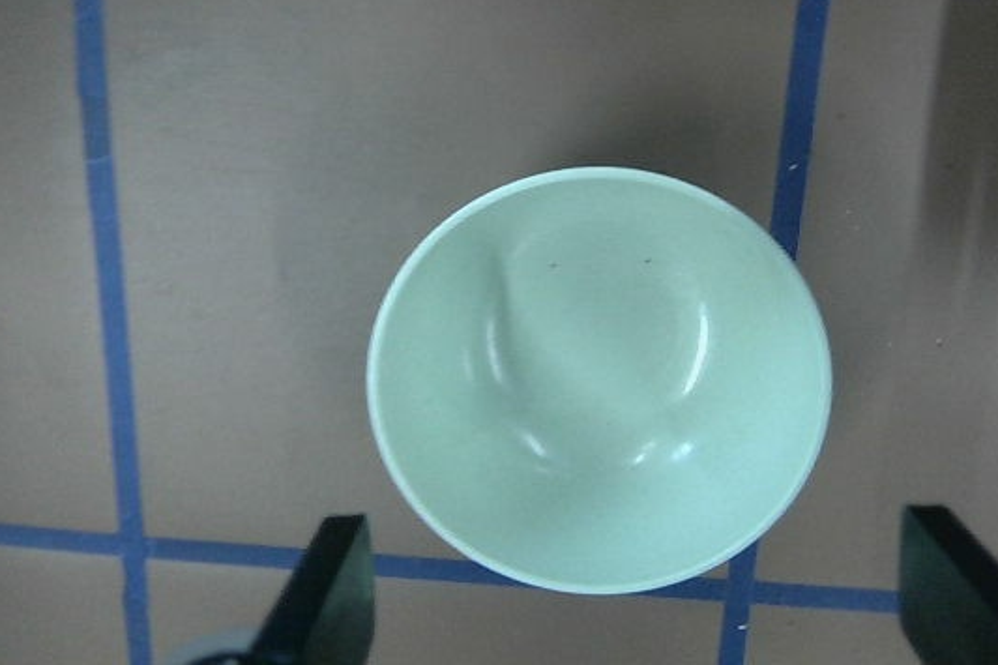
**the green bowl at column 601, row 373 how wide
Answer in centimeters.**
Approximately 13.3 cm.

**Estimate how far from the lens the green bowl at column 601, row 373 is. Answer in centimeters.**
Roughly 30.7 cm.

